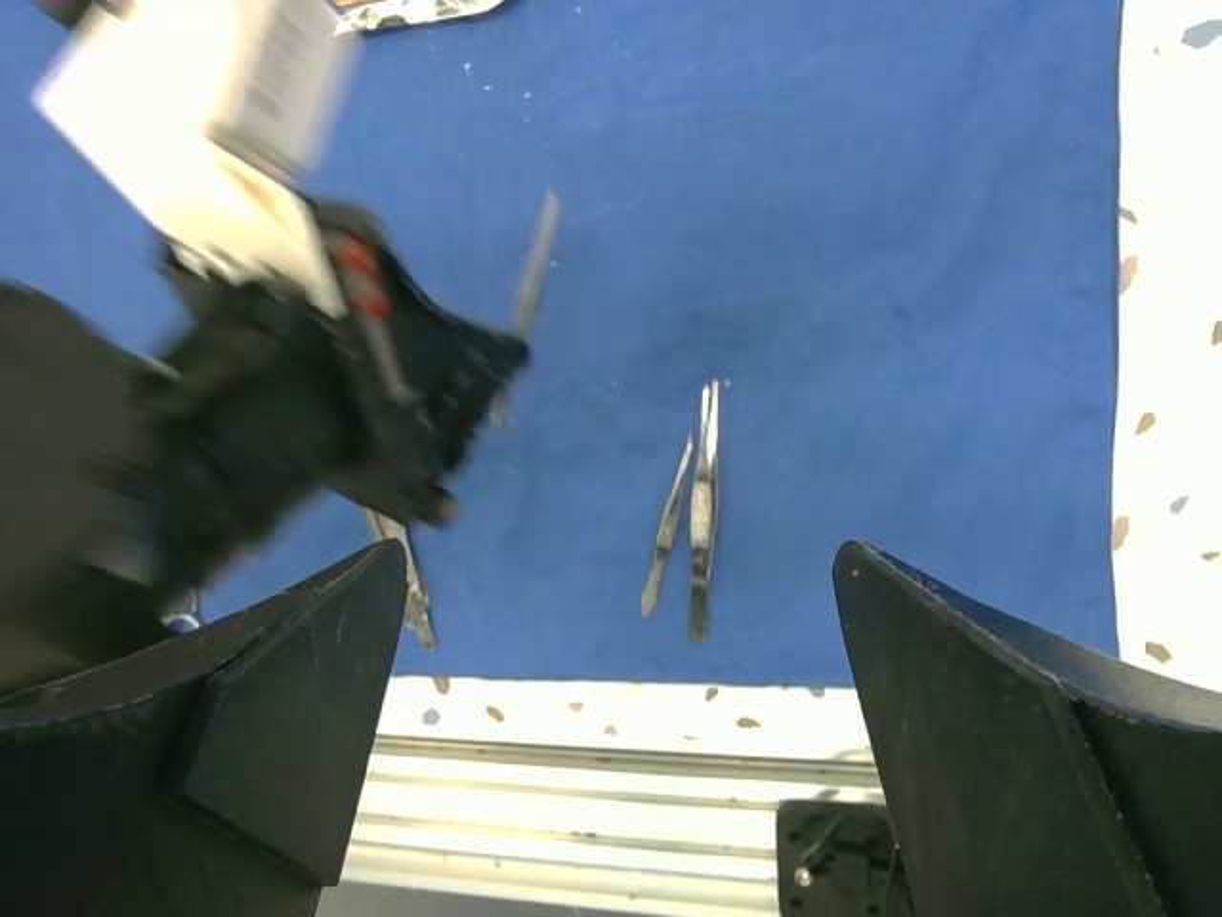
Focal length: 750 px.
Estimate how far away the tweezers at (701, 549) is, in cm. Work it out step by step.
Actual size ≈ 13.7 cm
Edge pixels: (697, 641), (711, 383)
Size in pixels = sqrt((711 - 697)^2 + (641 - 383)^2) = 258 px
Depth = focal length * actual size / size in pixels = 750 * 13.7 / 258 = 39.8 cm
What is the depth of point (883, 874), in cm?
39.5
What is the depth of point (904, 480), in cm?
36.2
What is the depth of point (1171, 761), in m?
0.058
